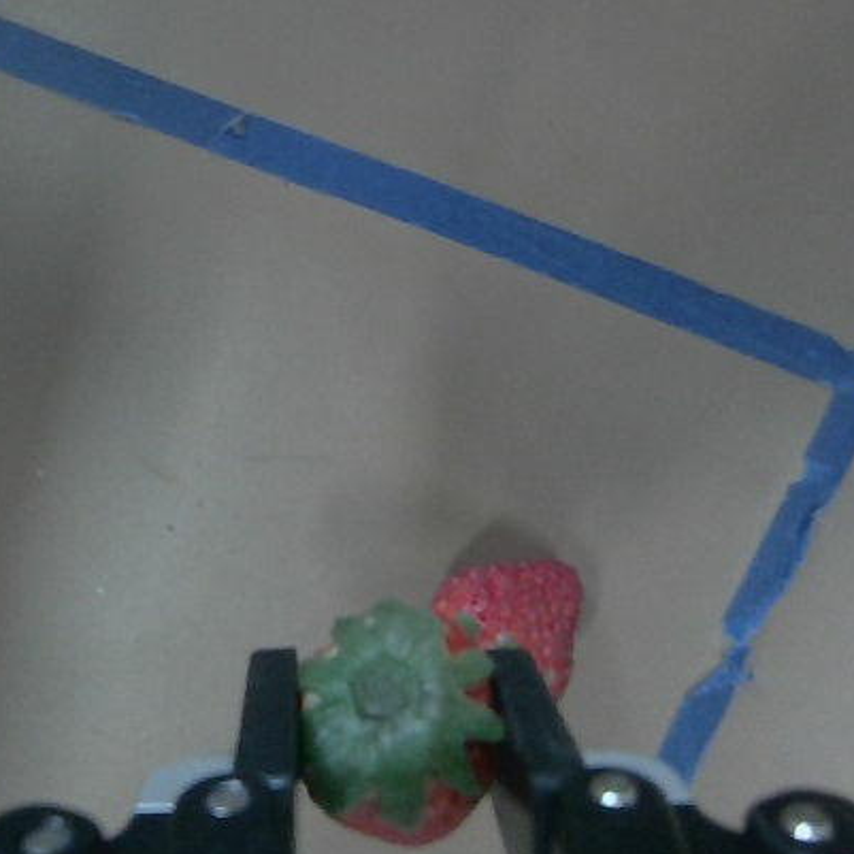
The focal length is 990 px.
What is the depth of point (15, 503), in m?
0.211
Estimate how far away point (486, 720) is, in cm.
13.3
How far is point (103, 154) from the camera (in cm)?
19.7
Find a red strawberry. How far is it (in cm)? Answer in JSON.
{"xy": [522, 603], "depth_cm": 19.0}
